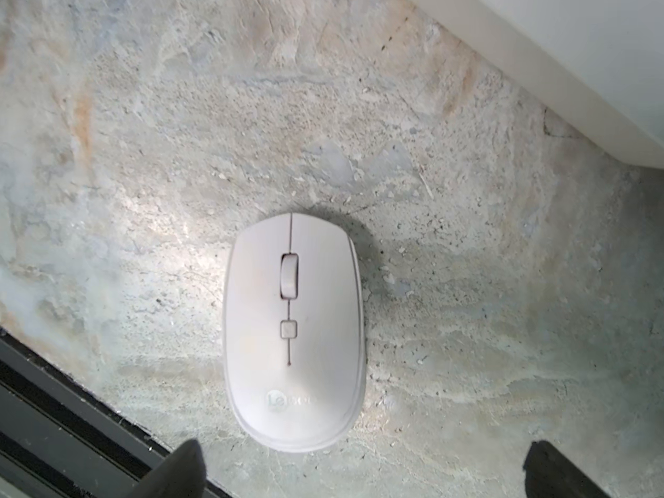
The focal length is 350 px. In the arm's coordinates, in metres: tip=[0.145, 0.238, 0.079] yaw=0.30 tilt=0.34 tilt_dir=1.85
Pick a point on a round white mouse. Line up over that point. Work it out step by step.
Round white mouse: at (295, 332)
Where the gripper would land: (359, 380)
Gap right in the picture ≈ -0.025 m
Gap up in the picture ≈ 0.019 m
Picture right, in the arm's axes = (cos(yaw), sin(yaw)) = (cos(0.30), sin(0.30)) = (0.955, 0.296)
Picture up, in the arm's axes = (-sin(yaw), cos(yaw)) = (-0.296, 0.955)
Move = gap right × picture right + gap up × picture up = -0.025 × (0.955, 0.296) + 0.019 × (-0.296, 0.955) = (-0.029, 0.011) m
Target = tip + move = (0.145, 0.238) + (-0.029, 0.011) = (0.116, 0.249) m
Length of the move = √((-0.029)² + 0.011²) = 0.031 m
Lined up already (within 0.02 m)? 0.031 ≥ 0.02, so no
